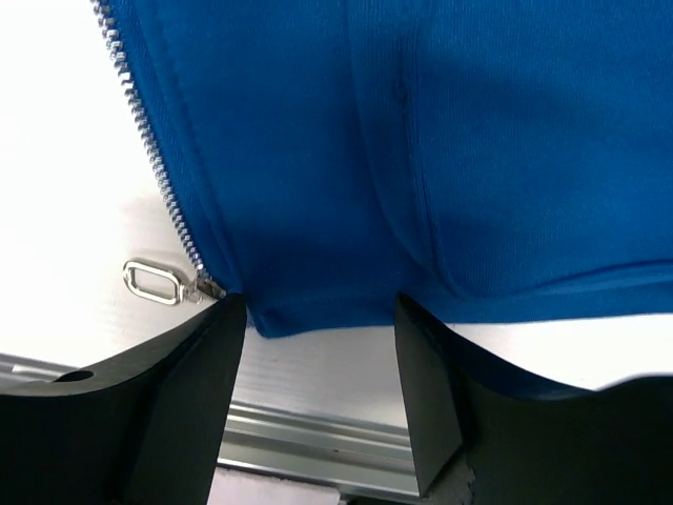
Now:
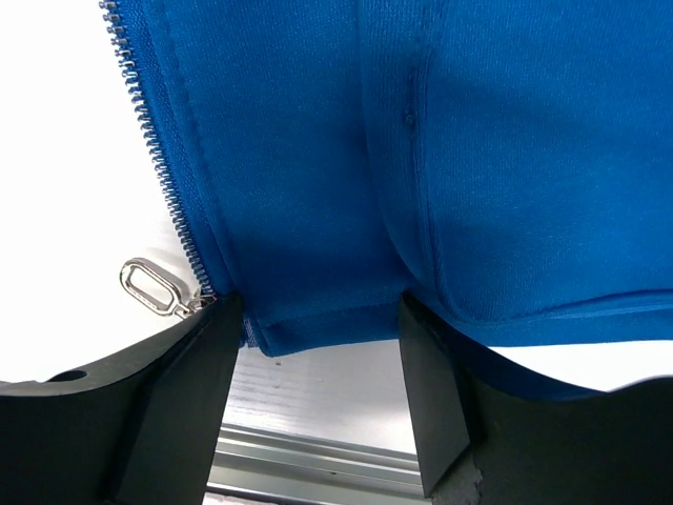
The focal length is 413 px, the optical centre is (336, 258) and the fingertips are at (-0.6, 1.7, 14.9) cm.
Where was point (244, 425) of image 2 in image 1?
[248, 402]
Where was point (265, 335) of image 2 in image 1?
[262, 319]
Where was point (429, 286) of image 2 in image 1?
[428, 266]
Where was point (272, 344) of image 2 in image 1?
[270, 327]
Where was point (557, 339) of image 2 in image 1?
[558, 314]
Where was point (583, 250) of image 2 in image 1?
[583, 223]
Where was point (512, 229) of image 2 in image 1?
[510, 205]
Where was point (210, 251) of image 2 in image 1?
[205, 236]
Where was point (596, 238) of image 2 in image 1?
[596, 209]
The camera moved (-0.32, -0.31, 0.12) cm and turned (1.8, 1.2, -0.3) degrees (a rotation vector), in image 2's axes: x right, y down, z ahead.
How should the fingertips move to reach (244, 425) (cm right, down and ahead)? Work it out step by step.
Same point in image 1: (248, 402)
Lens distortion: small
Corrected for the turn = (248, 402) rotated by (-1.8, -1.2, 0.3) degrees = (237, 417)
Disparity in y = 417 − 425 = -8 px, too small to triangulate
Estimated depth ≈ 18.7 cm
Right of the camera = (x − centre x) × depth / focal length = (244 − 336) × 18.7 / 413 = -4.2 cm
Down from the camera = (y − centre y) × depth / focal length = (425 − 258) × 18.7 / 413 = 7.6 cm
From the fingertips = (right, down, depth) − fingertips = (-4.2, 7.6, 18.7) − (-0.6, 1.7, 14.9) = (-3.6, 5.9, 3.8) cm
If I closed now, would that point be between the fingertips? no
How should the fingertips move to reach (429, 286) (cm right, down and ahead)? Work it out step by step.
Same point in image 1: (428, 266)
Lens distortion: small
Corrected for the turn = (428, 266) rotated by (-1.8, -1.2, 0.3) degrees = (419, 279)
Disparity in x = 419 − 429 = -10 px
Pixels from centre = 419 − 336 = 83 px
Depth = (focal length × move right − pixels from centre × move ahead) / disparity = (413 × (-0.32) − 83 × 0.12) / (-10) = (-132.16 − 9.96) / (-10) = -142.12 / (-10) = 14.2 cm
Right of the camera = (x − centre x) × depth / focal length = (429 − 336) × 14.2 / 413 = 3.2 cm
Down from the camera = (y − centre y) × depth / focal length = (286 − 258) × 14.2 / 413 = 1.0 cm
From the fingertips = (right, down, depth) − fingertips = (3.2, 1.0, 14.2) − (-0.6, 1.7, 14.9) = (3.8, -0.7, -0.7) cm
If I closed now, would that point be between the fingertips? maybe
